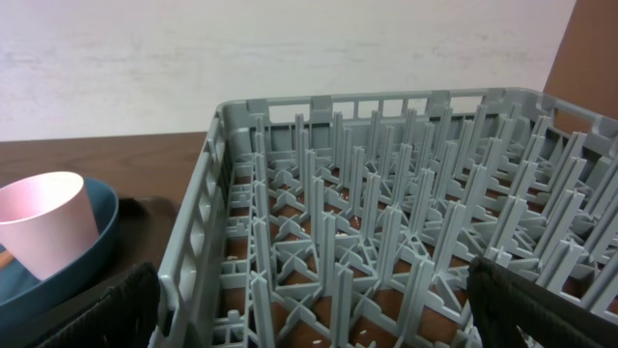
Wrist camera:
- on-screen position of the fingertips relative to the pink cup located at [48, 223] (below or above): below
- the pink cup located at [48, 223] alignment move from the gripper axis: 20.9 centimeters left, then 7.1 centimeters down
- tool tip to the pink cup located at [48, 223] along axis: 13.8 centimeters
